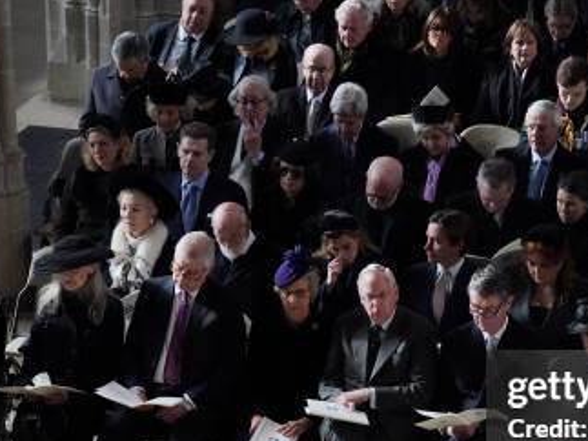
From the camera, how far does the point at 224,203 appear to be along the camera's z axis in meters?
9.93

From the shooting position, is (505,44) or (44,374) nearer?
(44,374)

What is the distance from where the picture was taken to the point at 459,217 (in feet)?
31.0

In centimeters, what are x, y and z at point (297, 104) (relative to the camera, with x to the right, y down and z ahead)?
(2, -66, 1157)

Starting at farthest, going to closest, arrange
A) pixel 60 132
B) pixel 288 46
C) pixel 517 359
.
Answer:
1. pixel 60 132
2. pixel 288 46
3. pixel 517 359

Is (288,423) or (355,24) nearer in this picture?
(288,423)

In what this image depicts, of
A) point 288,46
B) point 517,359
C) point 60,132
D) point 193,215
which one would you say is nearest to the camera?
point 517,359

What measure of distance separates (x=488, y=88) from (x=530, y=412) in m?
3.62

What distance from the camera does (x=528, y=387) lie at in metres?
8.66

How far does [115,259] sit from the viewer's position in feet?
32.6

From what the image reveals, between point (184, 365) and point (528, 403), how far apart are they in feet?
5.19

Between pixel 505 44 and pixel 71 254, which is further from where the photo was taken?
pixel 505 44

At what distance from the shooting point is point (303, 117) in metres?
11.6

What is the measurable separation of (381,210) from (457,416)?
1.93 m

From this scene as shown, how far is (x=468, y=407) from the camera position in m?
8.78

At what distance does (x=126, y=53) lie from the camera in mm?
11699

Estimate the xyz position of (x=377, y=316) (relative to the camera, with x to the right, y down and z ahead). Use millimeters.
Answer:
(365, 417, 8820)

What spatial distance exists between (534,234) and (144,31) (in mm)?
6577

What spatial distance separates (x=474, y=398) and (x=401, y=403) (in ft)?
1.05

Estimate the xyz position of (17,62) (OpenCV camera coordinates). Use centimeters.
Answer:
(-234, -133, 1728)

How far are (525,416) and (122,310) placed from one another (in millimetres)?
1966

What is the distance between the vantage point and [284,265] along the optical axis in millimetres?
9017

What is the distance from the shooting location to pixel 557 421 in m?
8.60
